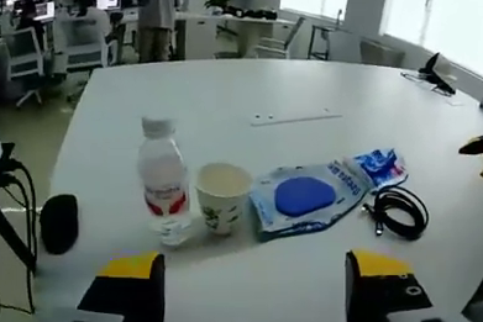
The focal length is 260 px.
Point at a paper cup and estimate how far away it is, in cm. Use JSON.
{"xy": [221, 181], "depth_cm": 32.8}
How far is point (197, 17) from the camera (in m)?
2.96
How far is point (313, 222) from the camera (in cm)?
36.6
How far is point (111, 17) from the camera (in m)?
2.60
